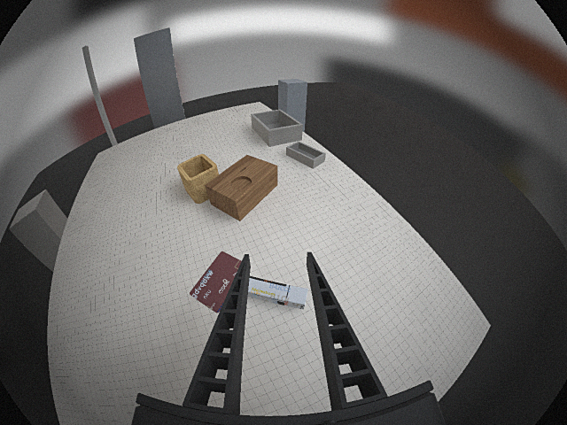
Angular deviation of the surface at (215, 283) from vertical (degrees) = 90
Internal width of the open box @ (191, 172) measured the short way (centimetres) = 5.0
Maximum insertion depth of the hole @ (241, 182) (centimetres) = 0.7
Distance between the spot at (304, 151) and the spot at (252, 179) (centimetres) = 20.5
